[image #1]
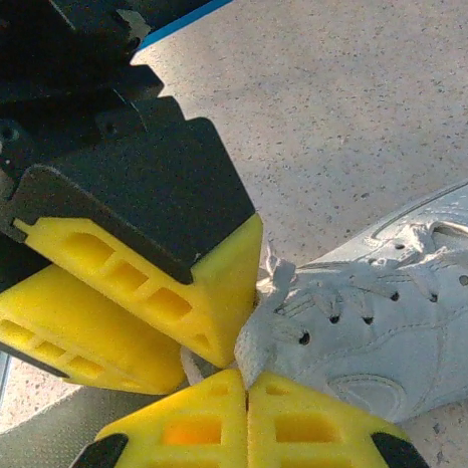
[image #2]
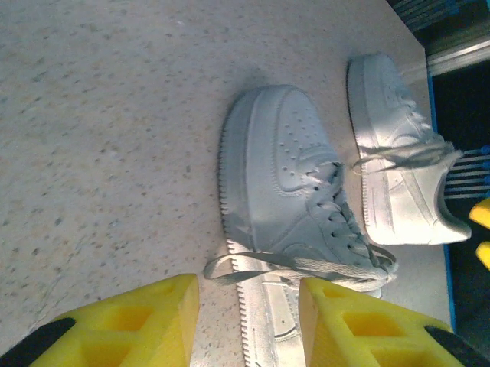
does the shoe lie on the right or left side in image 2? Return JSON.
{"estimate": "right"}

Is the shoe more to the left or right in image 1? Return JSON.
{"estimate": "right"}

